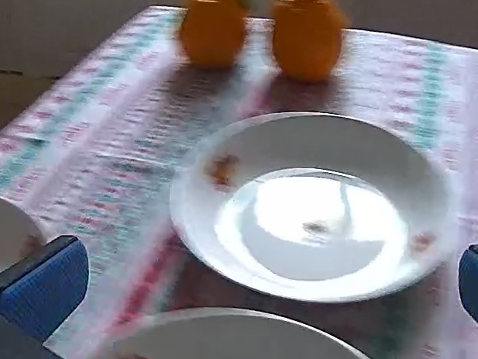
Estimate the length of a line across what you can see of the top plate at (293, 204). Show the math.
True size ~ 17.9 cm
Edges: (171, 207), (449, 207)
Apparent size = 449 - 171 = 278 px
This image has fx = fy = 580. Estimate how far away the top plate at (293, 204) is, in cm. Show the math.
Distance from the camera = focal length * true size / apparent size = 580 * 17.9 / 278 = 37.3 cm
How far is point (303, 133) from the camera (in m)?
0.44
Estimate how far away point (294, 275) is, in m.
0.35
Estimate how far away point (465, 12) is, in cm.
113.5
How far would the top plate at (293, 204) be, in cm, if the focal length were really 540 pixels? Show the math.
Distance from the camera = focal length * true size / apparent size = 540 * 17.9 / 278 = 34.8 cm
